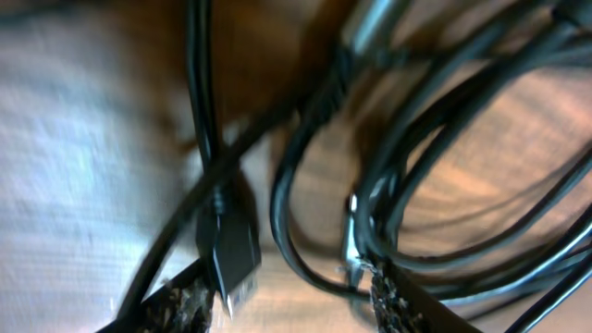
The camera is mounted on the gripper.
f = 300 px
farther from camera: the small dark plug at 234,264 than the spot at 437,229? no
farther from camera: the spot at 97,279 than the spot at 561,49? yes
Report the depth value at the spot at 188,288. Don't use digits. seven centimetres
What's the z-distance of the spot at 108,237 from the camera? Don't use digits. eight centimetres
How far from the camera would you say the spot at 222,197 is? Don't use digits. eight centimetres
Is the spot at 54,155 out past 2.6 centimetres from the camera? yes
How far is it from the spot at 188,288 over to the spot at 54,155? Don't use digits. four centimetres
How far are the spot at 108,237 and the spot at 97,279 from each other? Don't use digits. two centimetres
